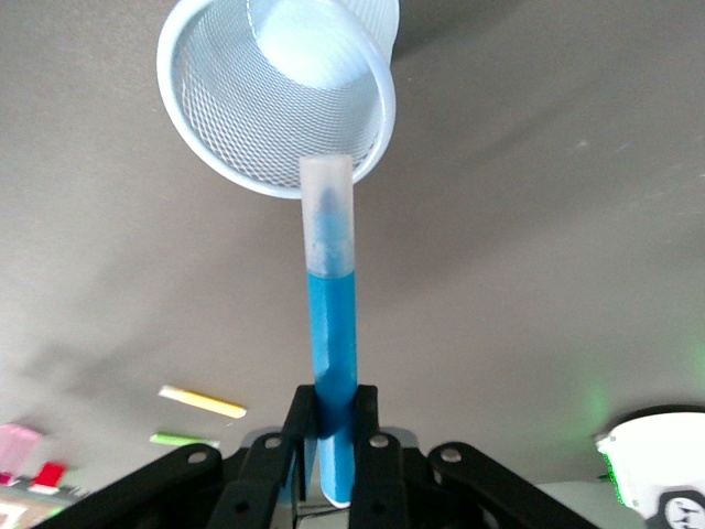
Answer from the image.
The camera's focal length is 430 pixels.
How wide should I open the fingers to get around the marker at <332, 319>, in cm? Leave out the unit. 1.5
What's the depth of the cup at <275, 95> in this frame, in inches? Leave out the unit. 8.9
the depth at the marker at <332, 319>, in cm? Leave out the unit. 13.4
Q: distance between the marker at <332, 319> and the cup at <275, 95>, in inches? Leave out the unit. 5.7
